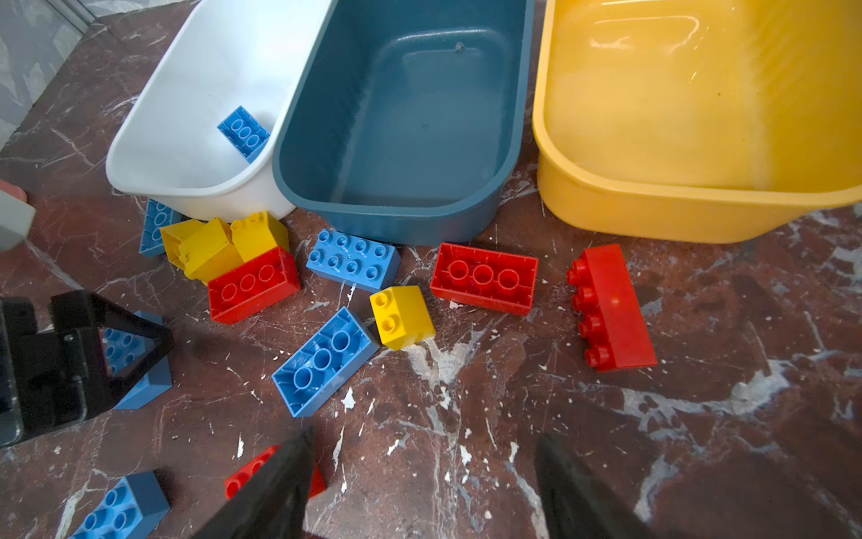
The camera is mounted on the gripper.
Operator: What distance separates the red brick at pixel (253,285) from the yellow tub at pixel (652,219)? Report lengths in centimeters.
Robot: It comes to 26.7 cm.
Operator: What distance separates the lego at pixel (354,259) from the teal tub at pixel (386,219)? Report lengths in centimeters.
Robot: It comes to 5.1 cm.
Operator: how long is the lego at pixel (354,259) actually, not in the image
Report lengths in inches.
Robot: It comes to about 2.7 in.
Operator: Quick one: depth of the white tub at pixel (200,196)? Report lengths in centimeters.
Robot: 22.0 cm from the camera.
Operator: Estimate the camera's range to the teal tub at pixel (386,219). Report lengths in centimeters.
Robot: The teal tub at pixel (386,219) sits about 18.8 cm away.
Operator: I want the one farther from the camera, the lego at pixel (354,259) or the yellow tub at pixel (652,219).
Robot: Probably the lego.
